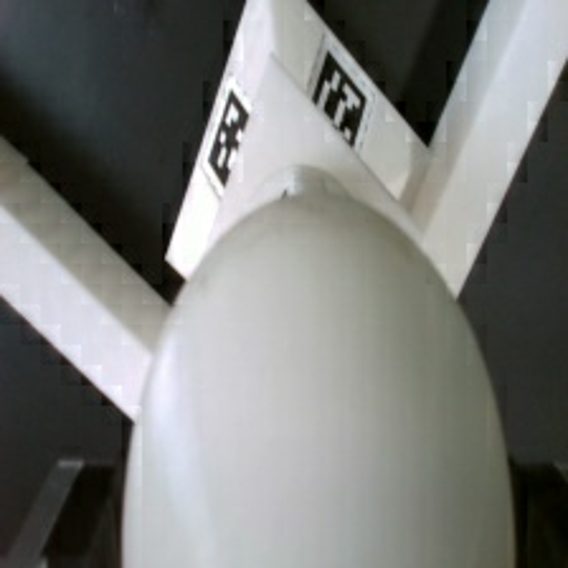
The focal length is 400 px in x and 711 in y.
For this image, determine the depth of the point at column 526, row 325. 7.7 in
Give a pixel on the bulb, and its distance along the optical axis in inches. column 305, row 381, 2.1 in
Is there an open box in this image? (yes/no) no
